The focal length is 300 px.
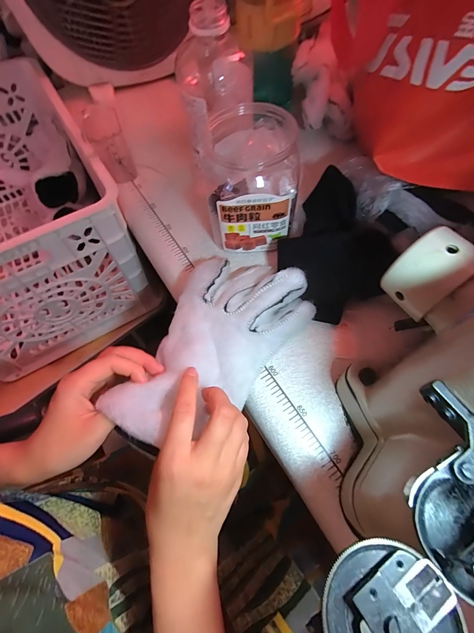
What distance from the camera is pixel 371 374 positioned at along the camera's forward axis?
0.263 m

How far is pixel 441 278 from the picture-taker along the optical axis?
189 mm

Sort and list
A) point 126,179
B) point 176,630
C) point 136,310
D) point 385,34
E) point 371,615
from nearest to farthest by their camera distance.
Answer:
point 371,615 → point 176,630 → point 385,34 → point 126,179 → point 136,310

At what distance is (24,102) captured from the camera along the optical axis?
607mm

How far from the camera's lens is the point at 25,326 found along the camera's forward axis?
0.487m

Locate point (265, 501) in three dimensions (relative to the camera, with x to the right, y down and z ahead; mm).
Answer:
(45, 290, 473)

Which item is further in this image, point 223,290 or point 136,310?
point 136,310

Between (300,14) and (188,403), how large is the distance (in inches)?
18.67

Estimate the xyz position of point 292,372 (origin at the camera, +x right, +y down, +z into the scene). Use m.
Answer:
(0.061, 0.061, 0.326)

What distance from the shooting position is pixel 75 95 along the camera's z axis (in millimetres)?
587

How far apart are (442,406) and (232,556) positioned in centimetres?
39.7

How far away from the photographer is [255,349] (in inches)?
12.64

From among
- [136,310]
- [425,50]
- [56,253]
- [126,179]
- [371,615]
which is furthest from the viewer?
[136,310]

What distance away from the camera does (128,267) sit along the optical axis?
0.510m

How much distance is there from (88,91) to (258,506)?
794mm

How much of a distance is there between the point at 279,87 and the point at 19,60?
0.513 m

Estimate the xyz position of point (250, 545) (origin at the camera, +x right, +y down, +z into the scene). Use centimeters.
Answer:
(1.9, 31.9, 41.8)

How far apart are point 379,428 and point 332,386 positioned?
7.6cm

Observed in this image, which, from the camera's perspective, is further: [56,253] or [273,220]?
[56,253]

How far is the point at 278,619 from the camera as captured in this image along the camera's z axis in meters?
0.358

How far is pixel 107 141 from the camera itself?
1.433ft

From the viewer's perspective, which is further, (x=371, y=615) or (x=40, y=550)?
(x=40, y=550)

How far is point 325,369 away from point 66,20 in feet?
2.230
